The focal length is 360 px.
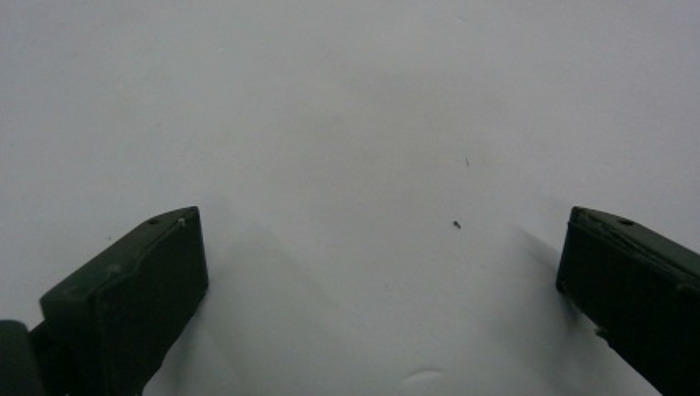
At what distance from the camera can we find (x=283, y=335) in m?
0.090

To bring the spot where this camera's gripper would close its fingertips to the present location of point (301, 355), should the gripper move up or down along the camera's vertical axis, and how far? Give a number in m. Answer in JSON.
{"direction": "down", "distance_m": 0.031}

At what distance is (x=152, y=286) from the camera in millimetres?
66

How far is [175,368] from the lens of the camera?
0.087m

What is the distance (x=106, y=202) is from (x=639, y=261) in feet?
0.435

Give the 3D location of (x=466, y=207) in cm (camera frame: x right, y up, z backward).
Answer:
(3.5, -0.2, -10.7)

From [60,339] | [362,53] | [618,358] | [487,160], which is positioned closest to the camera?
[60,339]

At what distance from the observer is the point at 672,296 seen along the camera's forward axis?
5.9 centimetres

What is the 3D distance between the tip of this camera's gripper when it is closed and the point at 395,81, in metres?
0.053

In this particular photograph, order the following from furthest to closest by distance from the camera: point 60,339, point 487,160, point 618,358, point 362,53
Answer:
point 362,53, point 487,160, point 618,358, point 60,339

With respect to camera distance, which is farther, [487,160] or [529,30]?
[529,30]

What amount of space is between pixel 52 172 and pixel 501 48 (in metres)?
0.161

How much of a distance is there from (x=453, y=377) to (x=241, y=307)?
0.182ft

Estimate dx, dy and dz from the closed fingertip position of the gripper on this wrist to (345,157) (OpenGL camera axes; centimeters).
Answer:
(-1.0, 2.1, -0.2)

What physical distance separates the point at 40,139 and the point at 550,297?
164 millimetres

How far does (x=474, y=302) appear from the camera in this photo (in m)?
0.094

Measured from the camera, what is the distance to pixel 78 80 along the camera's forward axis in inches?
5.07

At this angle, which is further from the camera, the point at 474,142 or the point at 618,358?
the point at 474,142

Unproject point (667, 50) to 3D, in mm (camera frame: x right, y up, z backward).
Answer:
(121, 56, -135)

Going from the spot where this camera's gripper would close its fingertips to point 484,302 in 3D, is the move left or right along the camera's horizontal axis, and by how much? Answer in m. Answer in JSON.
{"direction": "right", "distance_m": 0.027}

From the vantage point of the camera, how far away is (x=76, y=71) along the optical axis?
0.130 m

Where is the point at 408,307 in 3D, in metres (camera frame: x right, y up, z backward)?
(0.016, -0.028, -0.093)

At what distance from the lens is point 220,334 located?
9.0 centimetres

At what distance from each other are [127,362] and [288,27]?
125 millimetres

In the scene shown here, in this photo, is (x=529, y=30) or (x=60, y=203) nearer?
(x=60, y=203)

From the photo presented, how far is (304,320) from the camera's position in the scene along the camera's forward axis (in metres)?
0.092

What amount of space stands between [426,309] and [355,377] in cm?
2.4
